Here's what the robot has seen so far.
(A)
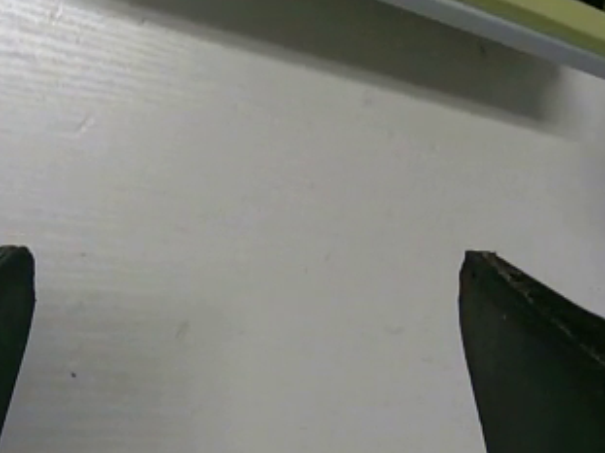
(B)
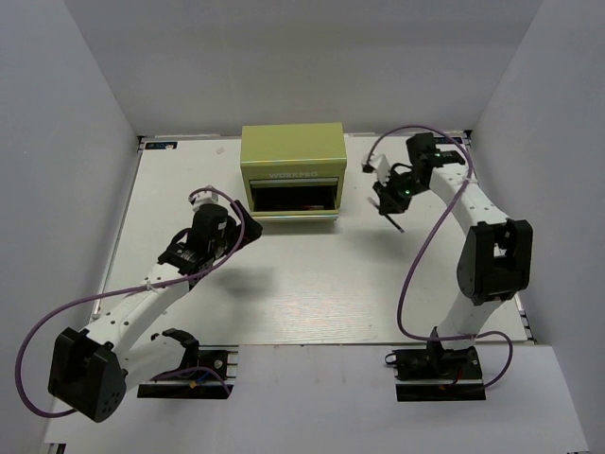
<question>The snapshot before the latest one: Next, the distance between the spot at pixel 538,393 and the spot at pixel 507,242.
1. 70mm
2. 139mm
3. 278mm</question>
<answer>3. 278mm</answer>
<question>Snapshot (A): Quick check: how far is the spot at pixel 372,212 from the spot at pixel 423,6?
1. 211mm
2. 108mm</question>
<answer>2. 108mm</answer>
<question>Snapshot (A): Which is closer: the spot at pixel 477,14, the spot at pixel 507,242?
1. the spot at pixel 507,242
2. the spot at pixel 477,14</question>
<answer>2. the spot at pixel 477,14</answer>
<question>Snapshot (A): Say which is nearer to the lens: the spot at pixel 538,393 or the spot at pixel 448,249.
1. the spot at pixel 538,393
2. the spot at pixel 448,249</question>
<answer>1. the spot at pixel 538,393</answer>
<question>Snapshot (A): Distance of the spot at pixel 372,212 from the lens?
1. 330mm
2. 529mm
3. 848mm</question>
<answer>1. 330mm</answer>
